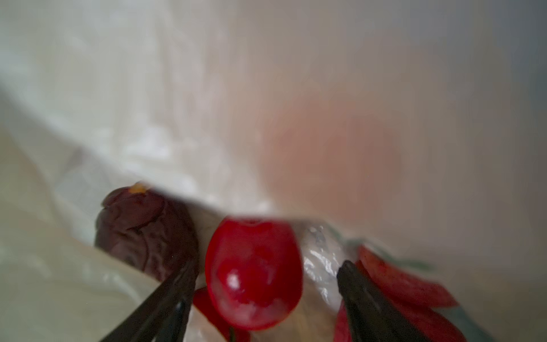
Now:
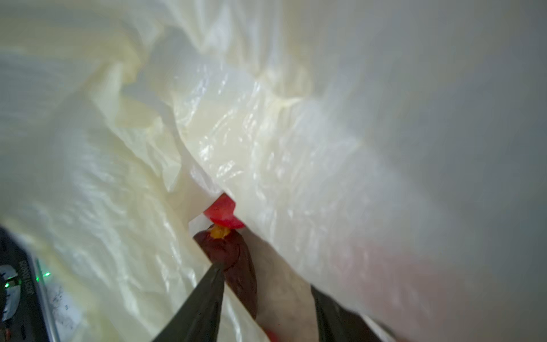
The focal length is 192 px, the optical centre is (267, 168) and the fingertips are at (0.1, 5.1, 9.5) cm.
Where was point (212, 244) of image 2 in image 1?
[127, 200]
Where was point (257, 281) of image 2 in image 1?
[198, 236]
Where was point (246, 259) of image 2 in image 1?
[176, 213]
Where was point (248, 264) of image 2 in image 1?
[180, 219]
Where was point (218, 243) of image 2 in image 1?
[136, 198]
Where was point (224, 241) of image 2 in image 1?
[143, 195]
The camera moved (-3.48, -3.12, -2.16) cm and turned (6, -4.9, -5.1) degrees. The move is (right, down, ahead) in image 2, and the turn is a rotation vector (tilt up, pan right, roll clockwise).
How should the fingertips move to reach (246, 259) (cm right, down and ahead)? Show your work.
Match in image 1: (176, 213)
Lens distortion: small
With the camera's turn undone = (176, 213) rotated by (-6, 4.9, 5.1) degrees = (189, 225)
Shift in x = 189 - 246 = -57 px
Pixels from centre = 189 - 267 = -78 px
Depth = (focal length * move right - pixels from centre * move ahead) / shift = (192 * (-3.48) - (-78) * (-2.16)) / (-57) = (-668.16 - 168.48) / (-57) = -836.64 / (-57) = 14.7 cm
Right of the camera: about -1.7 cm
Down from the camera: about 6.6 cm
From the fingertips = (right, down, depth) - fingertips = (-1.7, 6.6, 14.7) - (0.1, 5.1, 9.5) = (-1.8, 1.5, 5.2) cm
Would closing now pinch that exact spot? no
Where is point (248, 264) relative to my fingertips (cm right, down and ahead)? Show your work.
Match in image 1: (180, 219)
Lens distortion: small
With the camera's turn undone = (180, 219) rotated by (-6, 4.9, 5.1) degrees = (192, 232)
Shift in x = 192 - 248 = -56 px
Pixels from centre = 192 - 267 = -75 px
Depth = (focal length * move right - pixels from centre * move ahead) / shift = (192 * (-3.48) - (-75) * (-2.16)) / (-56) = (-668.16 - 162) / (-56) = -830.16 / (-56) = 14.8 cm
Right of the camera: about -1.5 cm
Down from the camera: about 7.0 cm
From the fingertips = (right, down, depth) - fingertips = (-1.5, 7.0, 14.8) - (0.1, 5.1, 9.5) = (-1.6, 1.9, 5.3) cm
Would closing now pinch that exact spot? no
